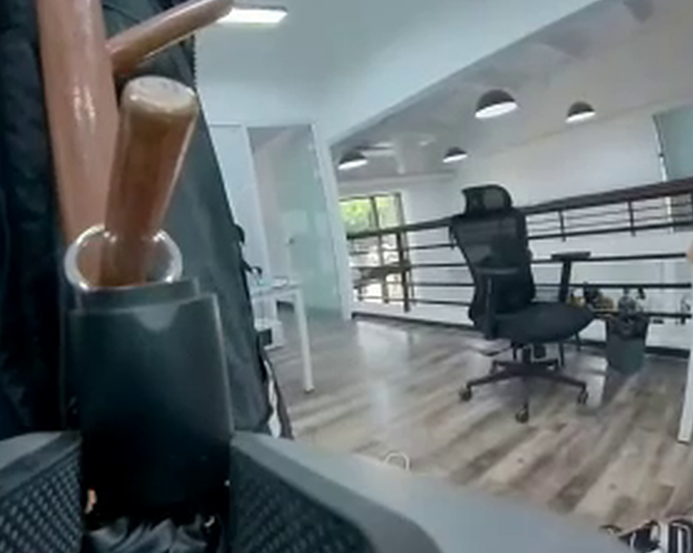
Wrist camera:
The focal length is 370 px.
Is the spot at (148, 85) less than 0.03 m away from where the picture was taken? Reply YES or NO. NO
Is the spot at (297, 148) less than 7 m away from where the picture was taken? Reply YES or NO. YES
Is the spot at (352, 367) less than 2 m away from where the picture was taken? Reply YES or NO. NO
